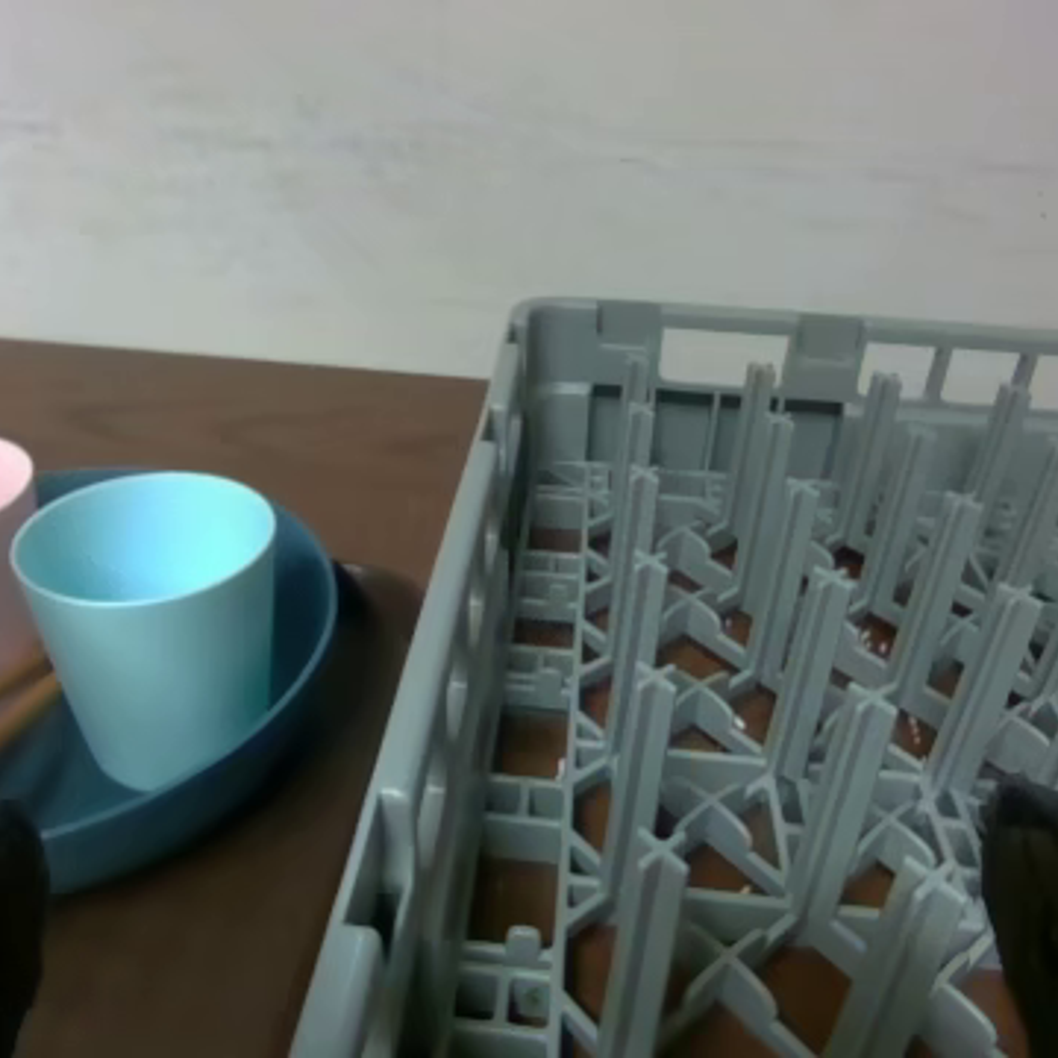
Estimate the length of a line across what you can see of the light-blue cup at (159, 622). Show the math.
Real size ≈ 6.6 cm
Edge pixels: (53, 665), (271, 578)
Size in the image = sqrt((271 - 53)^2 + (665 - 578)^2) = 235 px
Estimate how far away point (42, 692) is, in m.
0.298
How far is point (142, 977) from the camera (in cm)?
25.7
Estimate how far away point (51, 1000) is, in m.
0.251
